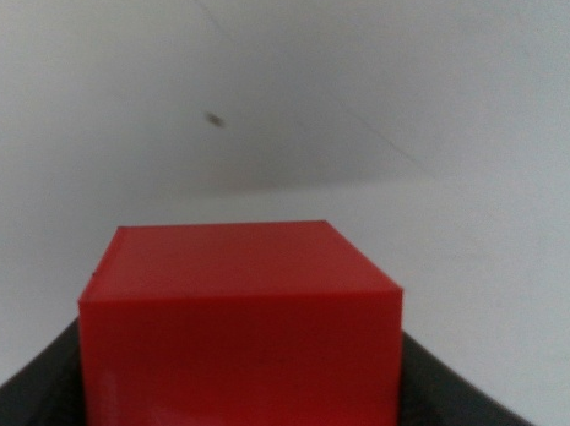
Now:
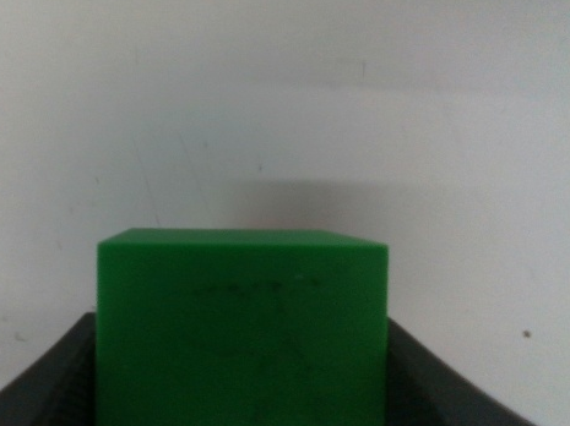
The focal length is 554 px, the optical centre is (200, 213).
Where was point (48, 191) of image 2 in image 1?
out of view
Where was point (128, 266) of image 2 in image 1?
moved
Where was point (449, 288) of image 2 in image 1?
[105, 62]
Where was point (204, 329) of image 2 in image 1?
moved
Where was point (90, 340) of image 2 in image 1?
on the gripper
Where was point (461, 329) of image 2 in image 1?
[131, 124]
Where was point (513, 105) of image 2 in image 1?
out of view
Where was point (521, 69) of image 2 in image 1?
out of view
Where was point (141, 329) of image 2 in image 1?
moved
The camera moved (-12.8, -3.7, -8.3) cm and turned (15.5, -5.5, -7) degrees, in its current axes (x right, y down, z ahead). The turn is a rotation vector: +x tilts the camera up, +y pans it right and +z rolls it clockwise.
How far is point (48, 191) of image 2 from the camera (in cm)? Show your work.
Same point in image 1: out of view, so can't triangulate
Estimated depth ≈ 27.0 cm
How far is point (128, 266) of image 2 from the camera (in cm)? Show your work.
Same point in image 1: it moved, so can't triangulate
Estimated depth ≈ 9.9 cm
